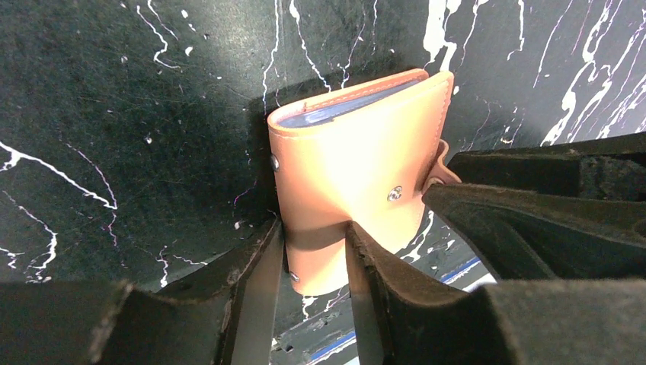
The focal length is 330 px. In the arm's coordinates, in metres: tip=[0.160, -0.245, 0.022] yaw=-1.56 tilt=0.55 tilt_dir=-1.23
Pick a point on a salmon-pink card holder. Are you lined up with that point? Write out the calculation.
Salmon-pink card holder: pixel (353, 163)
Spot straight below the gripper: (311, 224)
Offset right in the picture: about 0.012 m
Offset up in the picture: about 0.037 m
Picture right, in the arm's axes = (cos(yaw), sin(yaw)) = (cos(-1.56), sin(-1.56)) = (0.011, -1.000)
Picture up, in the arm's axes = (-sin(yaw), cos(yaw)) = (1.000, 0.011)
Move = offset right * picture right + offset up * picture up = 0.012 * (0.011, -1.000) + 0.037 * (1.000, 0.011) = (0.037, -0.012) m
New position = tip + move = (0.160, -0.245) + (0.037, -0.012) = (0.197, -0.257) m
Distance to move = sqrt(0.037^2 + (-0.012)^2) = 0.039 m
Lined up (within 0.02 m)? 0.039 >= 0.02, so no
